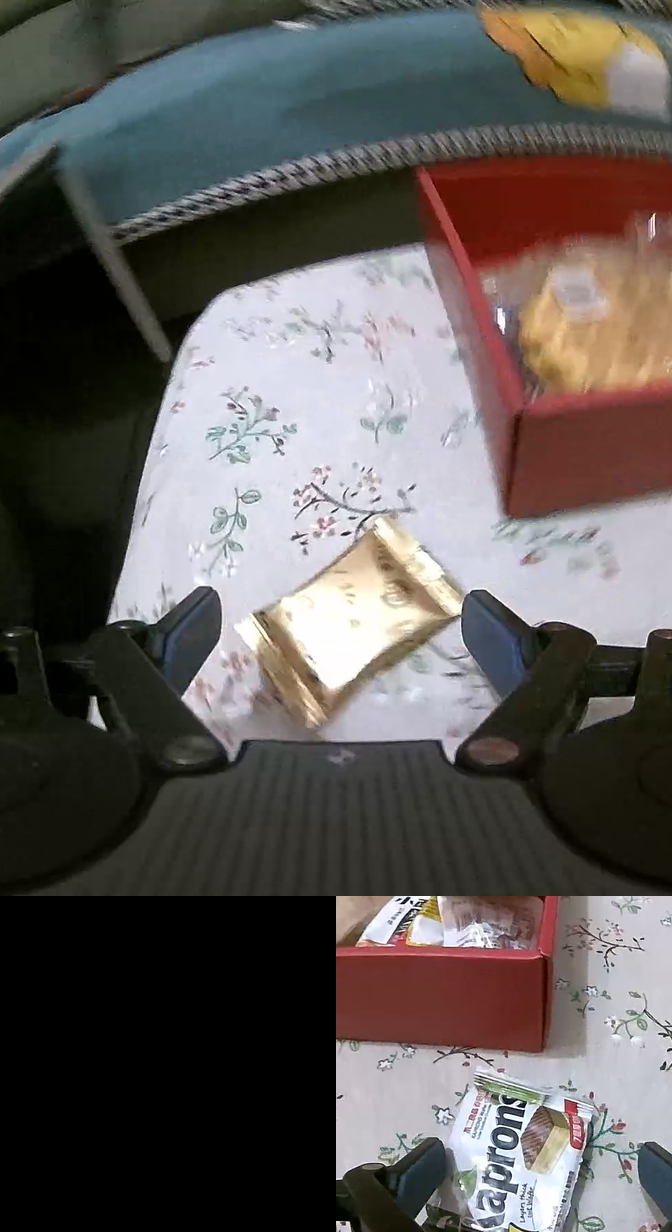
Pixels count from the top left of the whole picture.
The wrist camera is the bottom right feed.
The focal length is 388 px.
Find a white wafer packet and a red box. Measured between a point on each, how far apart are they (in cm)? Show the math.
White wafer packet: pixel (519, 1165), depth ≈ 15.3 cm
Red box: pixel (364, 1001), depth ≈ 17.0 cm
Gap across the image ≈ 10.4 cm
Depth gap = 17.0 − 15.3 = 1.7 cm
Total distance = √(gap across the image² + depth gap²) = √(10.4² + 1.7²) = 10.5 cm
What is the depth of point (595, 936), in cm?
24.9
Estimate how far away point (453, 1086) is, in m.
0.190
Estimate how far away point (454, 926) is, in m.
0.202
